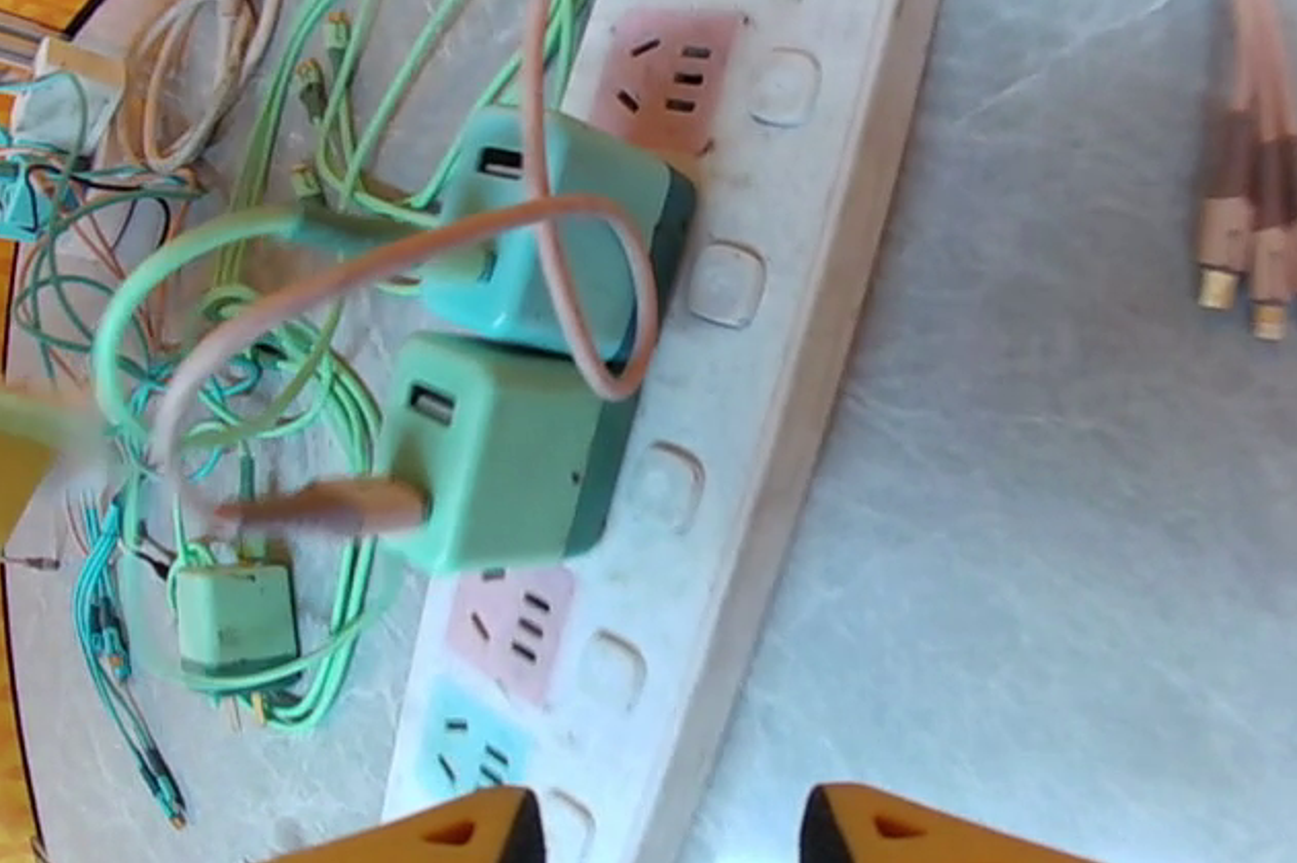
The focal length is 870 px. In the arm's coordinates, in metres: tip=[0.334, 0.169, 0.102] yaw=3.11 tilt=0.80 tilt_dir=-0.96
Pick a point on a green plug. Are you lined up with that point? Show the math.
Green plug: pixel (519, 457)
Where the gripper would land if lowered vertically: (920, 641)
Error right in the image: about -0.054 m
Error up in the image: about 0.040 m
Image right, in the arm's axes = (cos(yaw), sin(yaw)) = (cos(3.11), sin(3.11)) = (-1.000, 0.032)
Image up, in the arm's axes = (-sin(yaw), cos(yaw)) = (-0.032, -1.000)
Move = error right * image right + error up * image up = -0.054 * (-1.000, 0.032) + 0.040 * (-0.032, -1.000) = (0.053, -0.042) m
Target = tip + move = (0.334, 0.169) + (0.053, -0.042) = (0.387, 0.127) m
Length of the move = sqrt(0.053^2 + (-0.042)^2) = 0.068 m
Lined up (within 0.02 m)? 0.068 >= 0.02, so no
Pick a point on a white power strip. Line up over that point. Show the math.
White power strip: pixel (788, 364)
Where the gripper would land if lowered vertically: (920, 641)
Error right in the image: about -0.018 m
Error up in the image: about 0.057 m
Image right, in the arm's axes = (cos(yaw), sin(yaw)) = (cos(3.11), sin(3.11)) = (-1.000, 0.032)
Image up, in the arm's axes = (-sin(yaw), cos(yaw)) = (-0.032, -1.000)
Move = error right * image right + error up * image up = -0.018 * (-1.000, 0.032) + 0.057 * (-0.032, -1.000) = (0.016, -0.058) m
Target = tip + move = (0.334, 0.169) + (0.016, -0.058) = (0.350, 0.111) m
Length of the move = sqrt(0.016^2 + (-0.058)^2) = 0.060 m
Already lined up (within 0.02 m)? 0.060 >= 0.02, so no
